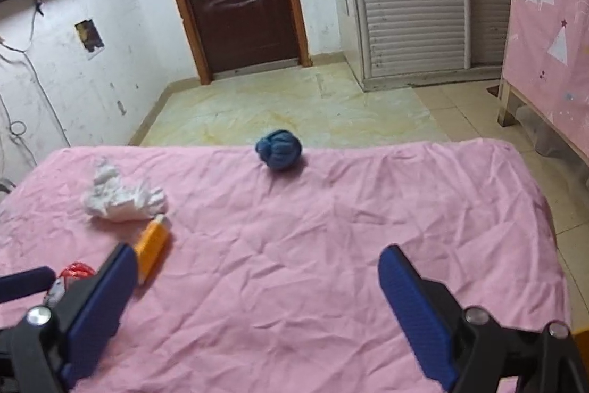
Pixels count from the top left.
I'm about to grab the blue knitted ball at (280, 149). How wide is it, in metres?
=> 0.034 metres
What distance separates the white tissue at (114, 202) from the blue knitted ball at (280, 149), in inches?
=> 5.8 inches
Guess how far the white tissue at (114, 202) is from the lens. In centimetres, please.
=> 25.6 centimetres
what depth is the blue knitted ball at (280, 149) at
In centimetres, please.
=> 26.9 centimetres
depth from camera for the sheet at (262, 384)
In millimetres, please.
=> 141 millimetres
